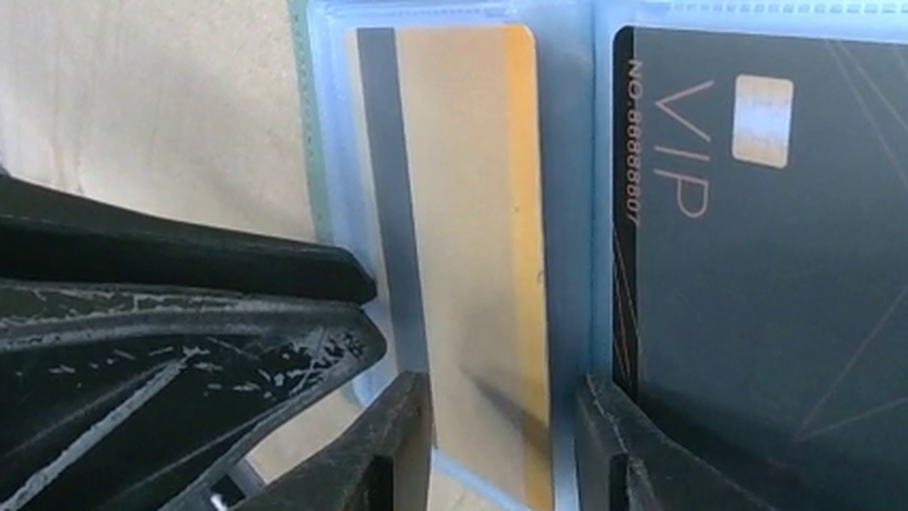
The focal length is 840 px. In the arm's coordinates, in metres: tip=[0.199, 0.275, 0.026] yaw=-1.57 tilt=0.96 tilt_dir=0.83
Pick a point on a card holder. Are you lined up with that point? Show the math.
Card holder: at (892, 477)
Going straight down, the gripper lands at: (510, 383)
Offset right in the picture ≈ 0.066 m
Offset up in the picture ≈ 0.006 m, ignoring height (the point only appears below the landing spot because of the viewpoint)
Picture right, in the arm's axes = (cos(yaw), sin(yaw)) = (cos(-1.57), sin(-1.57)) = (0.001, -1.000)
Picture up, in the arm's axes = (-sin(yaw), cos(yaw)) = (1.000, 0.001)
Move = offset right × picture right + offset up × picture up = 0.066 × (0.001, -1.000) + 0.006 × (1.000, 0.001) = (0.006, -0.066) m
Target = tip + move = (0.199, 0.275) + (0.006, -0.066) = (0.205, 0.209) m
Distance to move = √(0.006² + (-0.066)²) = 0.066 m
Lined up (within 0.02 m)? 0.066 ≥ 0.02, so no
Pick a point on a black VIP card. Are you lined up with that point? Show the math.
Black VIP card: at (798, 175)
Going straight down, the gripper lands at: (510, 383)
Offset right in the picture ≈ 0.050 m
Offset up in the picture ≈ 0.043 m
Picture right, in the arm's axes = (cos(yaw), sin(yaw)) = (cos(-1.57), sin(-1.57)) = (0.001, -1.000)
Picture up, in the arm's axes = (-sin(yaw), cos(yaw)) = (1.000, 0.001)
Move = offset right × picture right + offset up × picture up = 0.050 × (0.001, -1.000) + 0.043 × (1.000, 0.001) = (0.043, -0.050) m
Target = tip + move = (0.199, 0.275) + (0.043, -0.050) = (0.242, 0.225) m
Distance to move = √(0.043² + (-0.050)²) = 0.066 m
Lined up (within 0.02 m)? 0.066 ≥ 0.02, so no
